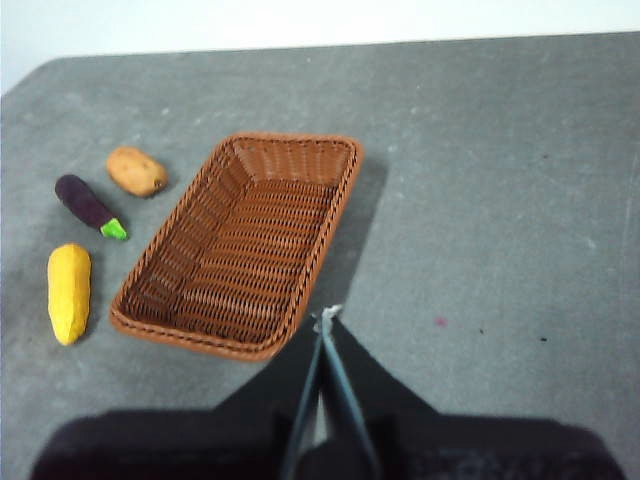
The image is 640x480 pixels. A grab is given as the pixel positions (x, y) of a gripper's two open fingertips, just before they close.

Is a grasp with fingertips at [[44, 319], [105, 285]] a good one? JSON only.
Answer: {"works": true}

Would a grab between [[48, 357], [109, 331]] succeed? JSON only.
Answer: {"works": false, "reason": "slips"}

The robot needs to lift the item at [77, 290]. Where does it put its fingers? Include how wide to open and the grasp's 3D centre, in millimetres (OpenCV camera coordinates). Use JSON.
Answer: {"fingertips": [[43, 294], [109, 278]], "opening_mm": 83, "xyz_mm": [-298, 57, 537]}

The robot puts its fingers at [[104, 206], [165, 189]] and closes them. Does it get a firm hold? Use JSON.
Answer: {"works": false, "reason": "misses"}

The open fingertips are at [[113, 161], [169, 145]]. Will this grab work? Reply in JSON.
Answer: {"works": false, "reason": "misses"}

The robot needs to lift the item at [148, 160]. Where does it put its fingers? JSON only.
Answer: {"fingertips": [[119, 196], [153, 154]]}

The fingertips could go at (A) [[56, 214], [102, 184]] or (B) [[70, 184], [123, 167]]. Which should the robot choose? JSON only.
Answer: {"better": "A", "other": "slips"}

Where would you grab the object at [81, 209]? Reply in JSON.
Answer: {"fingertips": [[73, 226], [110, 200]]}

